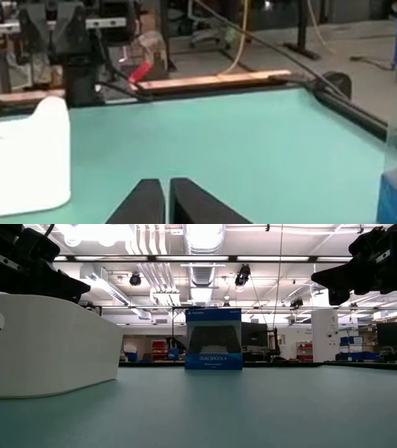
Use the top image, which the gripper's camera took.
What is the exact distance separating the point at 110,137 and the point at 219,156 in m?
0.151

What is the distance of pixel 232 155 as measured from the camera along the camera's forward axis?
0.585 meters

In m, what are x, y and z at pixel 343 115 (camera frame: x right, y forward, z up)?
(0.196, 0.707, -0.004)

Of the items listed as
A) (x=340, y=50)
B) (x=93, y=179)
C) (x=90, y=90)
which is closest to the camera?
(x=93, y=179)

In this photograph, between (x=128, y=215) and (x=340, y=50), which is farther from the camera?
(x=340, y=50)

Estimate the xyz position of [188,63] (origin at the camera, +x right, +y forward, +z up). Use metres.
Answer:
(-0.090, 3.941, 0.383)

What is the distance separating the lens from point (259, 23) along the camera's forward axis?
4.648 m

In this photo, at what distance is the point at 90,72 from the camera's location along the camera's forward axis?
72.4cm

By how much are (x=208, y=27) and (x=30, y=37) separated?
13.272ft

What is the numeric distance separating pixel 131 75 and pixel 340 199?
1.274 ft

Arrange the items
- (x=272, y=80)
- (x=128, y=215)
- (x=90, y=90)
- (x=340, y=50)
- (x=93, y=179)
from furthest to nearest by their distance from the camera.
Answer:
(x=340, y=50)
(x=272, y=80)
(x=90, y=90)
(x=93, y=179)
(x=128, y=215)

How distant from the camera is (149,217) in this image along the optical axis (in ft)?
0.273

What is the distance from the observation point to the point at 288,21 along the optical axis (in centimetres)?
471.4

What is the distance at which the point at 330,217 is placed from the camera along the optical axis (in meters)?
0.459

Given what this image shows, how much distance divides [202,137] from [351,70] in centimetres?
331.9

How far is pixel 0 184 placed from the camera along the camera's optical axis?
439 millimetres

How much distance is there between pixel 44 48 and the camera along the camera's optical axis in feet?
1.765

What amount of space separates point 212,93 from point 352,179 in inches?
12.59

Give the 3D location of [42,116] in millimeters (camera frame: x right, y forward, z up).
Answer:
(-181, 550, -5)

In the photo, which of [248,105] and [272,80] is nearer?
[248,105]

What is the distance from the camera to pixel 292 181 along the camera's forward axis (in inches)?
20.72

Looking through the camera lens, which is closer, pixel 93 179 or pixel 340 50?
pixel 93 179

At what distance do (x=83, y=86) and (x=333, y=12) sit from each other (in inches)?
184.36
